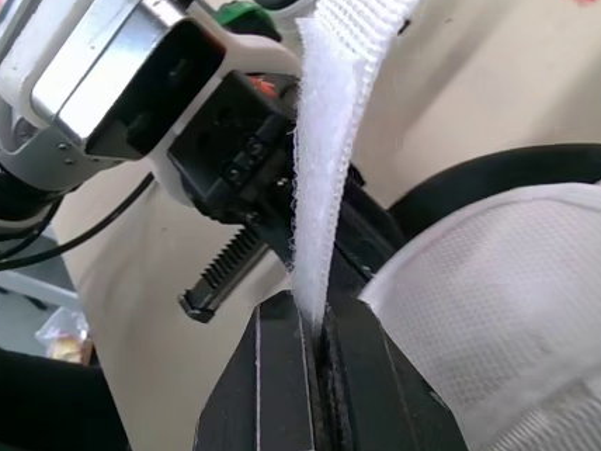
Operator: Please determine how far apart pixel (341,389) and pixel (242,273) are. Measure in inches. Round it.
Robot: about 5 in
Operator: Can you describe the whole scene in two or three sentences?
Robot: Dark gripper fingers at the bottom hold a fuzzy white strip that runs up to the top of the photo. Behind it, a black, white and silver robotic gripper reaches in from the upper left over a beige surface. A white mesh item with a black band beside it lies on the right.
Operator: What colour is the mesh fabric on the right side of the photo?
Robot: The mesh fabric is white.
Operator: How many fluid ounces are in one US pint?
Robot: One US pint contains 16 US fluid ounces.
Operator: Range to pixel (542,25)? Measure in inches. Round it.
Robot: about 8 in
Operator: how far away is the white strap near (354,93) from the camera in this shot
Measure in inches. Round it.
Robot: about 3 in
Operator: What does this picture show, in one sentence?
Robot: A close-up view shows a dark gripper holding a fuzzy strip of material, with another robotic gripper and a mesh item on a table behind it.
